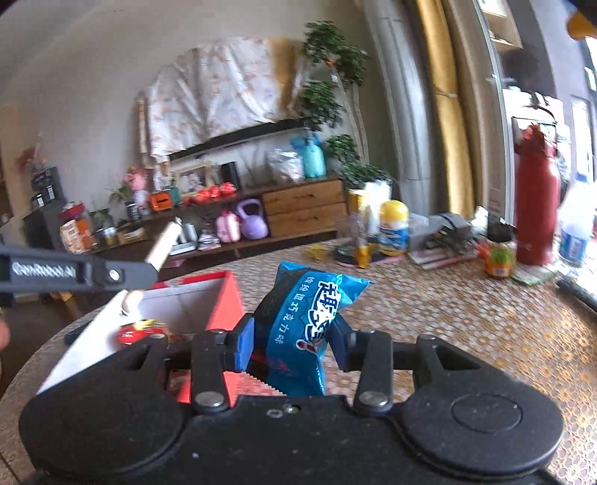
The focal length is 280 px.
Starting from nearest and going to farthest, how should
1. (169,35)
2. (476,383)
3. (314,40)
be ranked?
1. (476,383)
2. (314,40)
3. (169,35)

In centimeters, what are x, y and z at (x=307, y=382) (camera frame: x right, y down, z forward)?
(0.7, 6.0, 12.1)

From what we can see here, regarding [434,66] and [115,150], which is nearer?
[434,66]

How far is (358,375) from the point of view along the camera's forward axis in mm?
304

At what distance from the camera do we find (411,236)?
546 mm

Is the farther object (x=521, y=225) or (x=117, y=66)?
(x=117, y=66)

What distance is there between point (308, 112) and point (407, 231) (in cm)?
136.7

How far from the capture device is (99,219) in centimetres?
206.5

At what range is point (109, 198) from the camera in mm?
1996

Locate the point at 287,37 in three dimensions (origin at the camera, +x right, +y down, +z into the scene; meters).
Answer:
(-0.040, -1.469, 1.471)

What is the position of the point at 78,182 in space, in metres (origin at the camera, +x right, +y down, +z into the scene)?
(-2.004, -0.667, 1.953)

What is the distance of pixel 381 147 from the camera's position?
169.6 centimetres

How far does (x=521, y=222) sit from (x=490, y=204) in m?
0.110

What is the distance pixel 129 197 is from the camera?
1913 millimetres

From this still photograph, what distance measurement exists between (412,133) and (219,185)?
1368 mm

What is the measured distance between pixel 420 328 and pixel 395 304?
7.0 cm

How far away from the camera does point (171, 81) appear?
5.266ft

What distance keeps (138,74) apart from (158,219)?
3.988ft

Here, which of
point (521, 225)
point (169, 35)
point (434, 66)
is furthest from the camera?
point (169, 35)

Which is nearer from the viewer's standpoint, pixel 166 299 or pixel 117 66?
pixel 166 299

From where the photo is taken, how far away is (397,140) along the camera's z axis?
5.094 feet

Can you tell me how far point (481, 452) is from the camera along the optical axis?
33mm

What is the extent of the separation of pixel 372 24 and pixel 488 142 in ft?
3.312
